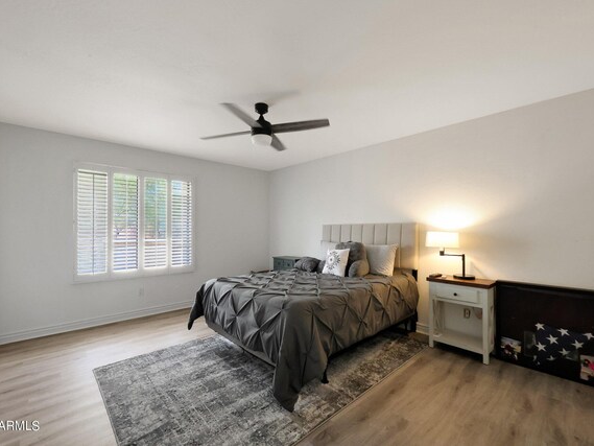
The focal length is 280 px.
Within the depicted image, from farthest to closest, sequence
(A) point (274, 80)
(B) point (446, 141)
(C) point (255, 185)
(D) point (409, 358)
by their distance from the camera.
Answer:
(C) point (255, 185) → (B) point (446, 141) → (D) point (409, 358) → (A) point (274, 80)

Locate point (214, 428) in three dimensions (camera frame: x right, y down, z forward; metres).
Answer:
(-0.56, 1.40, 1.89)

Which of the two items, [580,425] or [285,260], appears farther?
[285,260]

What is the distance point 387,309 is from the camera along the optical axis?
3010 mm

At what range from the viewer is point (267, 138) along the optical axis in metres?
2.64

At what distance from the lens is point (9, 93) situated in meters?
2.62

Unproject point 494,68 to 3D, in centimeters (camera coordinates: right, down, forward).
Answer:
(159, -125, 223)

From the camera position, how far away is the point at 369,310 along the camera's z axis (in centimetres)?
277

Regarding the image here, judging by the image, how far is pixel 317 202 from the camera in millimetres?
5072

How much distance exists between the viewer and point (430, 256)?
3611 millimetres

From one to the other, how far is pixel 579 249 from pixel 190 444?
3631mm

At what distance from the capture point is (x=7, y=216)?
3369mm

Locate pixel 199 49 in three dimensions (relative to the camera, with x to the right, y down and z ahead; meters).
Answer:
(-0.70, -1.24, 1.99)

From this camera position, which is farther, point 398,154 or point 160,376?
point 398,154

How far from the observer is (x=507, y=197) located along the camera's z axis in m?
3.00

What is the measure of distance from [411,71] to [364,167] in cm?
213

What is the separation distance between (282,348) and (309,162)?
3.80 metres

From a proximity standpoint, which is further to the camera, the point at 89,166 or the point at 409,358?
the point at 89,166

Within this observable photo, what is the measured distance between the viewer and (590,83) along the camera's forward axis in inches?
96.6

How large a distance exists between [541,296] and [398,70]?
2.53m

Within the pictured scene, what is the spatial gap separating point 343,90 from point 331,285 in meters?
1.94

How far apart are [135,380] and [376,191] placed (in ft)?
12.1

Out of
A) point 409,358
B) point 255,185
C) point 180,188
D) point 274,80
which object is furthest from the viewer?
point 255,185
